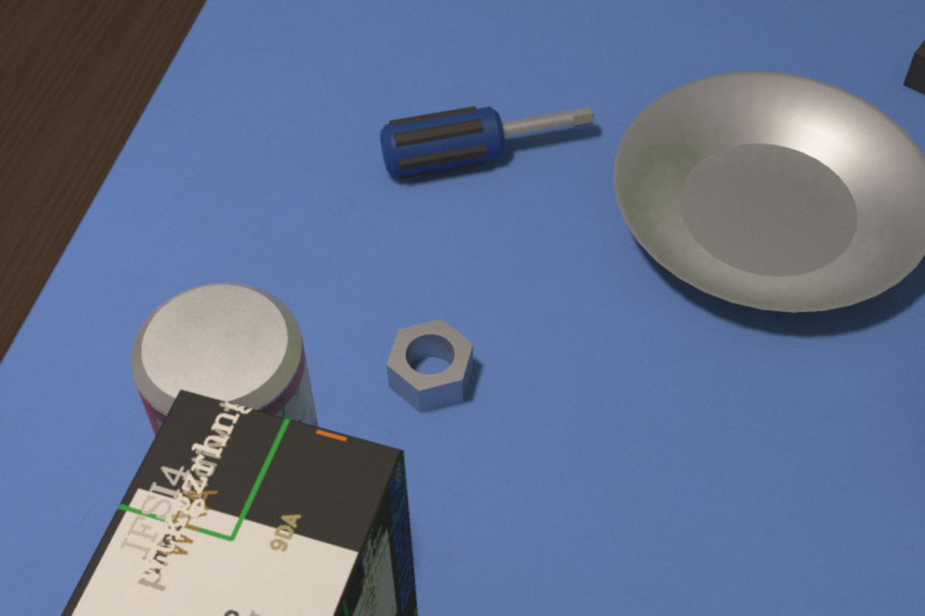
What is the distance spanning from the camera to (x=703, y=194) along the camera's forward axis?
0.618m

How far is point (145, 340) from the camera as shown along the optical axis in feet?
1.353

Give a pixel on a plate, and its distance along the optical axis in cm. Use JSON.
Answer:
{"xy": [774, 191], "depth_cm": 61.9}

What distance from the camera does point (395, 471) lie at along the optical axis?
34.7cm

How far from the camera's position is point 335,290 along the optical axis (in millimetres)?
592

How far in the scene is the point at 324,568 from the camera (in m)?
0.329

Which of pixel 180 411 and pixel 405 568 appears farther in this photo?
pixel 405 568

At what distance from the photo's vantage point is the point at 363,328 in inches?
22.81

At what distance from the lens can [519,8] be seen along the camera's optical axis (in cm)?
70.3

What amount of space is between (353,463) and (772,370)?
0.886 ft

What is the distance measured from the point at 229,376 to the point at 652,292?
0.243 meters

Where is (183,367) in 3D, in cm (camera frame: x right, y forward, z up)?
(-8.5, 40.6, -1.8)

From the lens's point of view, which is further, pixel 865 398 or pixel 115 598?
pixel 865 398

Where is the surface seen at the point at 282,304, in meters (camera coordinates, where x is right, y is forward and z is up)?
(-0.057, 0.424, 0.001)

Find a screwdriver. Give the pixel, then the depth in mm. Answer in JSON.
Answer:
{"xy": [462, 138], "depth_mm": 616}

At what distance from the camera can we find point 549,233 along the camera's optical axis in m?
0.611

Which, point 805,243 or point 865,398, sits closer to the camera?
point 865,398

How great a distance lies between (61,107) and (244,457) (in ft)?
4.388

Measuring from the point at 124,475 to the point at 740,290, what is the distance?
10.54 inches
